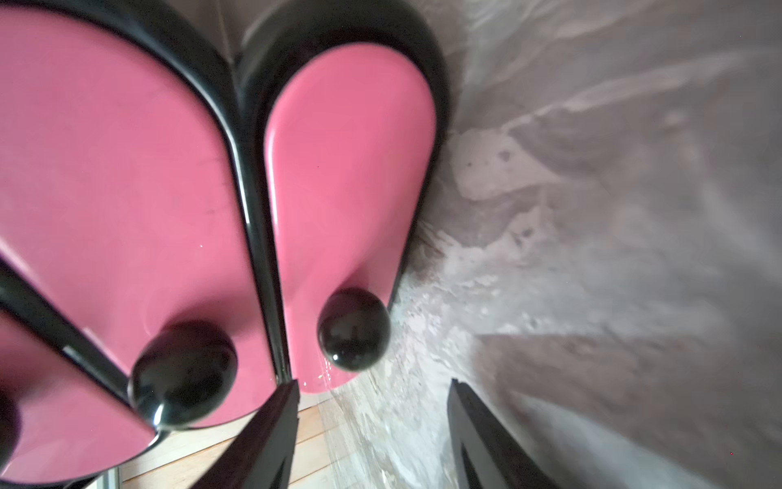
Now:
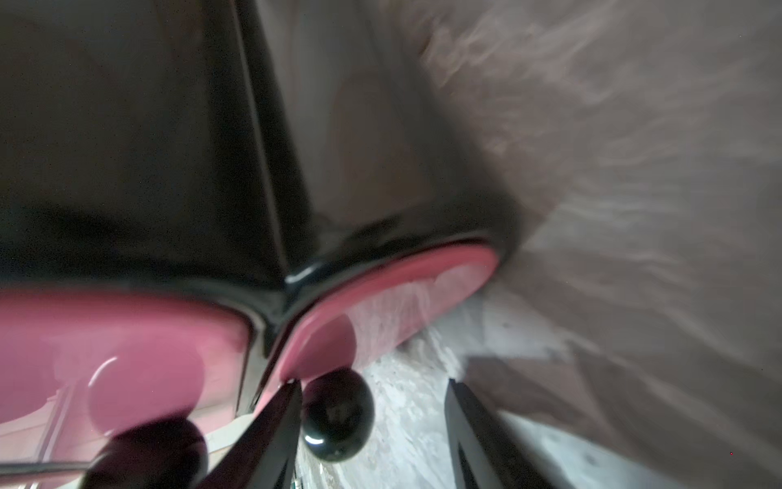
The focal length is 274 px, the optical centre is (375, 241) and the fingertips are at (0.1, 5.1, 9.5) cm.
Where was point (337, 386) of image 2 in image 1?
[345, 300]
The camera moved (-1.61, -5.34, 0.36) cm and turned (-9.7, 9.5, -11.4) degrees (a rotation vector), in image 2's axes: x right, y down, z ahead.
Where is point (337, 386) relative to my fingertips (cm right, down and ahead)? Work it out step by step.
In image 1: (345, 300)
Lens distortion: small
With the camera's turn undone = (345, 300) rotated by (9.7, -9.5, 11.4) degrees = (292, 242)
Disparity in y = 242 - 386 = -144 px
Pixels from centre = 242 - 241 = 1 px
Depth = (focal length × move down - pixels from centre × move ahead) / disparity = (274 × (-5.34) - 1 × 0.36) / (-144) = (-1463.16 - 0.36) / (-144) = -1463.52 / (-144) = 10.2 cm
Right of the camera ≈ -1.4 cm
Down from the camera ≈ 5.0 cm
Offset = (right, down, depth) - fingertips = (-1.4, 5.0, 10.2) - (0.1, 5.1, 9.5) = (-1.5, -0.1, 0.7) cm
Would closing now pinch that exact spot? maybe
